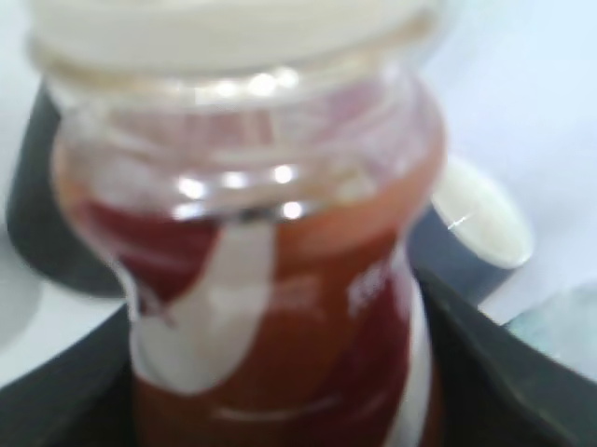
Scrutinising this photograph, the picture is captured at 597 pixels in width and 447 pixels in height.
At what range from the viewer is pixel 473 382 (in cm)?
7.6

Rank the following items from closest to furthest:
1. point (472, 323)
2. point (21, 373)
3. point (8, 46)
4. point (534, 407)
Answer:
point (534, 407) → point (472, 323) → point (21, 373) → point (8, 46)

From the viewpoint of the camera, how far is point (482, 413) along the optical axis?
0.237 ft

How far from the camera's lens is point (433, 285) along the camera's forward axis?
4.07 inches

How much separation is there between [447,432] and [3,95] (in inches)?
11.33

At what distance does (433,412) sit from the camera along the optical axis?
9.8cm

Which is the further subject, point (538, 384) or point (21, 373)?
point (21, 373)

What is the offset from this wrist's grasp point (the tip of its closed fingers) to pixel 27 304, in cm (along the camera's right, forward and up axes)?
(-11.1, 6.8, -1.5)

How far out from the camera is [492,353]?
0.255 ft

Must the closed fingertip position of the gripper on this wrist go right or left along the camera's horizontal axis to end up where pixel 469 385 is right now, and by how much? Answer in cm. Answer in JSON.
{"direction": "right", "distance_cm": 2.9}

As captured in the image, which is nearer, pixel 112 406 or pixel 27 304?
pixel 112 406

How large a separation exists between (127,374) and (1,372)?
0.410 feet

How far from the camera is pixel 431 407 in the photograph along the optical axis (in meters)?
0.098

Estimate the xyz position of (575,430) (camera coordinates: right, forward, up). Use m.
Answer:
(0.033, 0.055, -0.027)

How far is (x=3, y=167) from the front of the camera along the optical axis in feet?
0.761

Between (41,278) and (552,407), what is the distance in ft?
0.654

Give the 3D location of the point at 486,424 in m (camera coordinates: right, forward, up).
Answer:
(0.028, 0.071, -0.033)

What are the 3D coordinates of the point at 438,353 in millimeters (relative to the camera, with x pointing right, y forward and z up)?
(28, 92, -29)

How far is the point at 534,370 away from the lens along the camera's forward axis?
2.86 inches

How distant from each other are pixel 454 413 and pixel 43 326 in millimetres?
166

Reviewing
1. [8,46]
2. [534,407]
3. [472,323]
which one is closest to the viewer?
[534,407]

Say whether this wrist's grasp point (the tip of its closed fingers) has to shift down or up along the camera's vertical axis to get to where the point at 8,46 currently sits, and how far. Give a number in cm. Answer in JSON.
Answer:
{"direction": "up", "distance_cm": 12.9}

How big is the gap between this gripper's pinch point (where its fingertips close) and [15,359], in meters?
0.125

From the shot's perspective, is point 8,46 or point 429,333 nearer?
point 429,333

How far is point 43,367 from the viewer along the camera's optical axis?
7.6 centimetres
